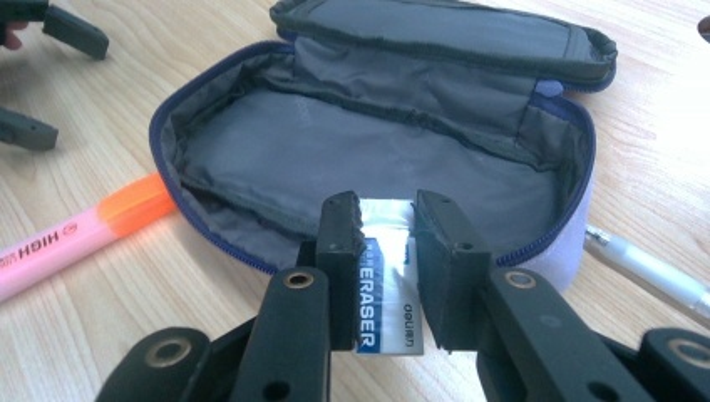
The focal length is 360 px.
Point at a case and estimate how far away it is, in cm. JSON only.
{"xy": [402, 99], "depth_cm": 22.6}
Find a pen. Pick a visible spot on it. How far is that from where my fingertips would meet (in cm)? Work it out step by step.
Where the fingertips would meet: at (382, 228), depth: about 11.2 cm
Pen: at (41, 255), depth: about 18.3 cm
Ahead = object depth - fingertip depth = 18.3 - 11.2 = 7.1 cm
Right of the fingertips: about -16.7 cm
Down from the fingertips: about 1.9 cm
Total distance = sqrt(ahead^2 + right^2 + down^2) = sqrt(7.1^2 + (-16.7)^2 + 1.9^2) = 18.2 cm
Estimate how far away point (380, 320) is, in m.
0.085
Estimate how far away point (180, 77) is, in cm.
27.4
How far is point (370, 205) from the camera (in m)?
0.106
